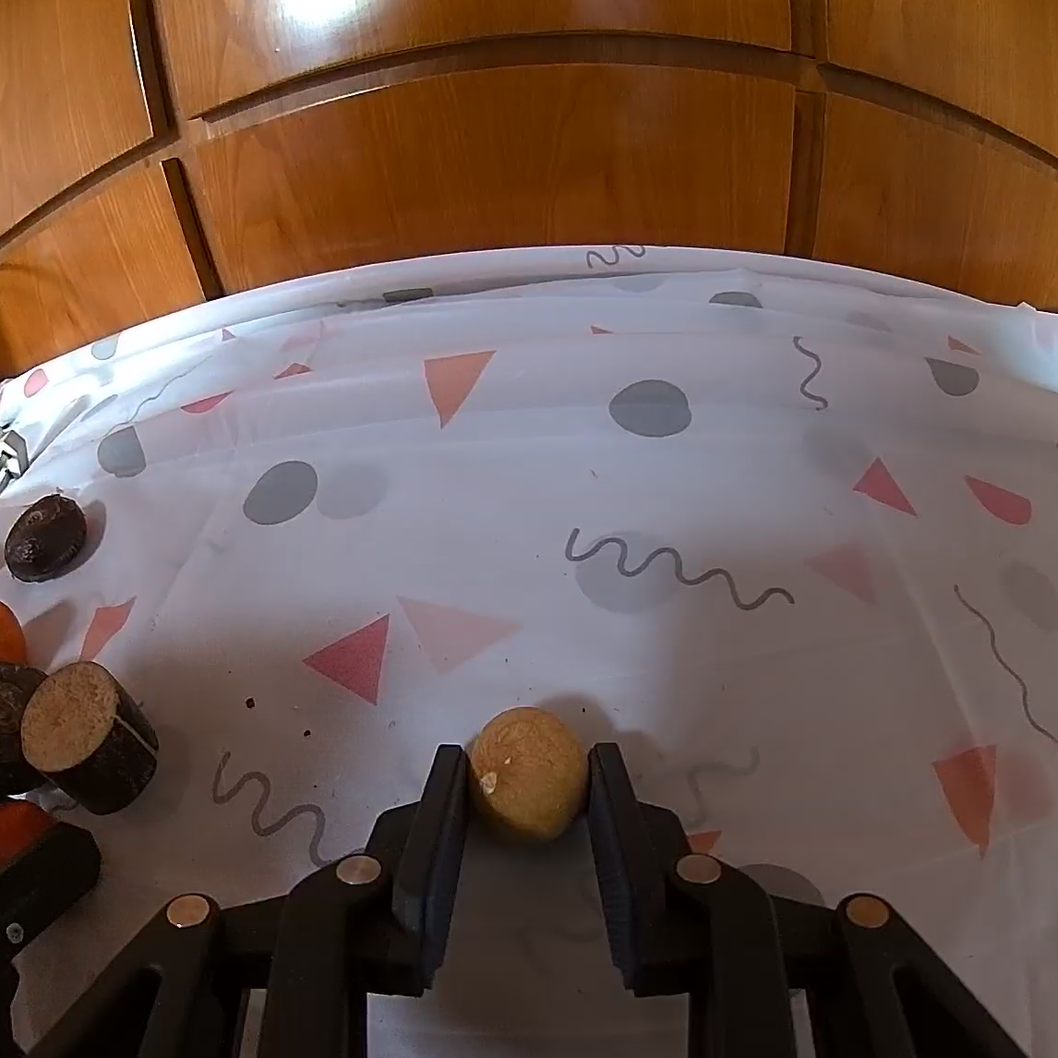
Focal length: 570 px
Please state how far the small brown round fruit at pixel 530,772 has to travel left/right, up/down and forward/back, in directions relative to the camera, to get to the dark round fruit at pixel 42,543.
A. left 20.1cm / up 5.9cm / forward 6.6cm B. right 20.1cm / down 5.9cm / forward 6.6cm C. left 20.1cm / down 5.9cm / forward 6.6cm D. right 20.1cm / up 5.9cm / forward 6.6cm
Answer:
A.
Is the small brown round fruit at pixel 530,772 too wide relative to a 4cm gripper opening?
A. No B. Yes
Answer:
A.
